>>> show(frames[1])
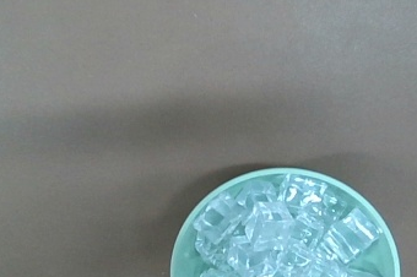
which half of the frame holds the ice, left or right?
right
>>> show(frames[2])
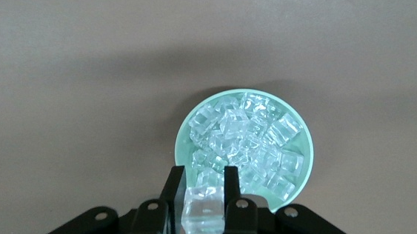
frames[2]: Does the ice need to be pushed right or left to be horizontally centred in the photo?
left
